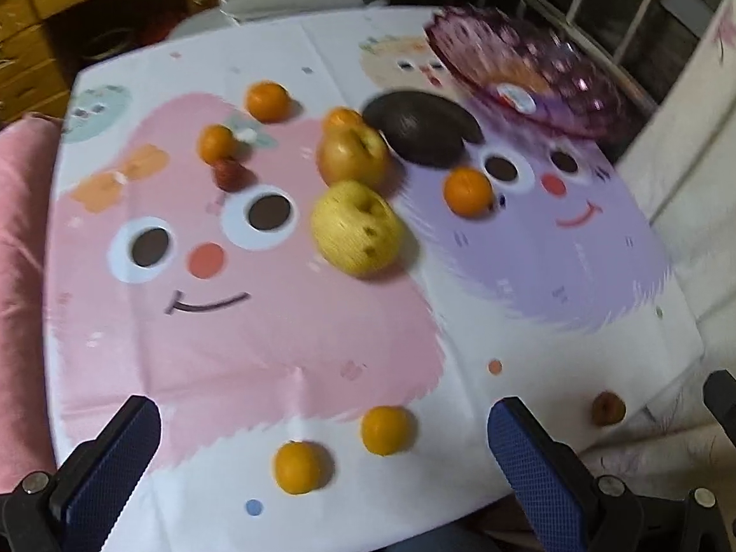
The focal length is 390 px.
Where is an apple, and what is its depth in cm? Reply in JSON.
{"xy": [352, 152], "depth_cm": 30.0}
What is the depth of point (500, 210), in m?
0.35
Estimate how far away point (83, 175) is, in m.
0.36
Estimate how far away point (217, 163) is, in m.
0.33
